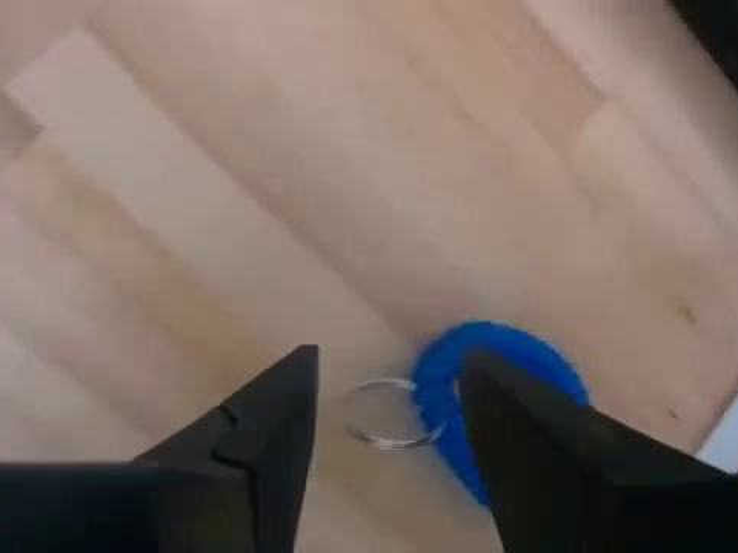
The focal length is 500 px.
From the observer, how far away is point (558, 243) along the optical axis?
0.141 metres

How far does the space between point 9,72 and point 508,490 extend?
0.433 feet

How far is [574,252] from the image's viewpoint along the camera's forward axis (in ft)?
0.468

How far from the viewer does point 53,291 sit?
0.350 ft

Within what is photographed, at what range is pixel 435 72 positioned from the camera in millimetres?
133

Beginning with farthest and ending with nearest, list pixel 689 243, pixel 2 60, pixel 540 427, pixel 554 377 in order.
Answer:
pixel 689 243 → pixel 554 377 → pixel 2 60 → pixel 540 427

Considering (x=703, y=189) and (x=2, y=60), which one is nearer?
(x=2, y=60)

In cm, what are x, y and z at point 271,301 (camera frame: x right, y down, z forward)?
(-2.4, 0.6, 12.0)

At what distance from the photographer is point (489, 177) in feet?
0.447

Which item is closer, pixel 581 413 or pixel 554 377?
pixel 581 413

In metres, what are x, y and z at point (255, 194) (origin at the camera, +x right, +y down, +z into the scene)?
(-0.027, -0.020, 0.119)

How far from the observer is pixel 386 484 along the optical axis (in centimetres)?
12.6

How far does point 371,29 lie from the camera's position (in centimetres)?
12.9

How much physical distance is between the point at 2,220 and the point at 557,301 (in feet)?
0.455

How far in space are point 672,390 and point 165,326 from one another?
0.144m

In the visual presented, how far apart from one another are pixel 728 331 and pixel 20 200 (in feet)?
0.647

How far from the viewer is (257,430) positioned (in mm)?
66

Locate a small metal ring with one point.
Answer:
(383, 415)
